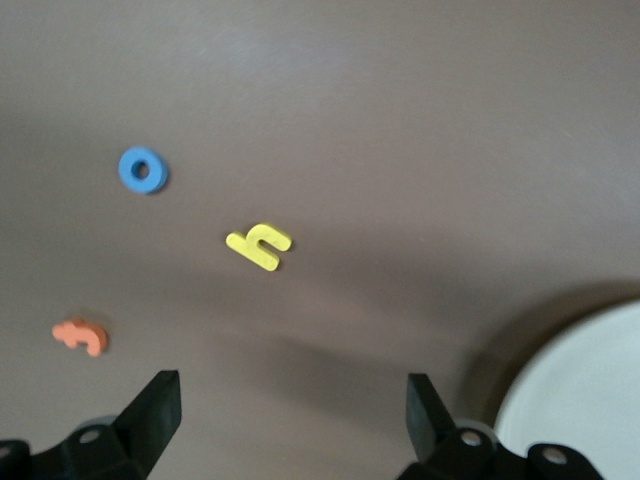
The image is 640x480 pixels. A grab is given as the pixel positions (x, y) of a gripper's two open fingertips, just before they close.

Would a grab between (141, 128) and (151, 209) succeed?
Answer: Yes

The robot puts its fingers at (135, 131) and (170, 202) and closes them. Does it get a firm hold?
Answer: Yes

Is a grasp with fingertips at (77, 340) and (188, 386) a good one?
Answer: No

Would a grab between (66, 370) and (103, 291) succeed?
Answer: Yes

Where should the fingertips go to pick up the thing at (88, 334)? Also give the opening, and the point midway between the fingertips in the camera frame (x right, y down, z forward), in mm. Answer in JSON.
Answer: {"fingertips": [[76, 356], [94, 307]], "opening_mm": 38, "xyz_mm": [-153, 59, 247]}

